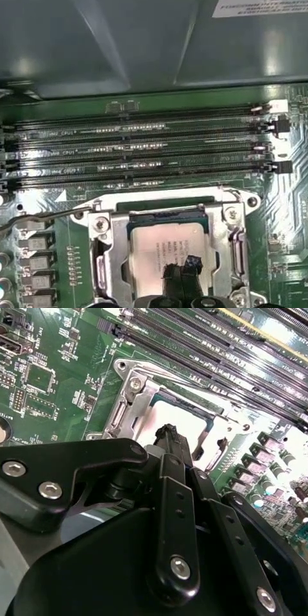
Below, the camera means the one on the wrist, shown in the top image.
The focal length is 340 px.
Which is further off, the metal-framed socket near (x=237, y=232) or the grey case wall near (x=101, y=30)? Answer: The metal-framed socket
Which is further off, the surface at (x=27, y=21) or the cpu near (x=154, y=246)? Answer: The cpu near (x=154, y=246)
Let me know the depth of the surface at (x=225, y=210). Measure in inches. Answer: About 7.2 in
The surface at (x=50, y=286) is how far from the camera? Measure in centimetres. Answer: About 18.4 cm
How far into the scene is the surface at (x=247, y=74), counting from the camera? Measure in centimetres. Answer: About 16.1 cm
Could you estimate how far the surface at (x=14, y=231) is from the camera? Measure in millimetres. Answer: About 190 mm
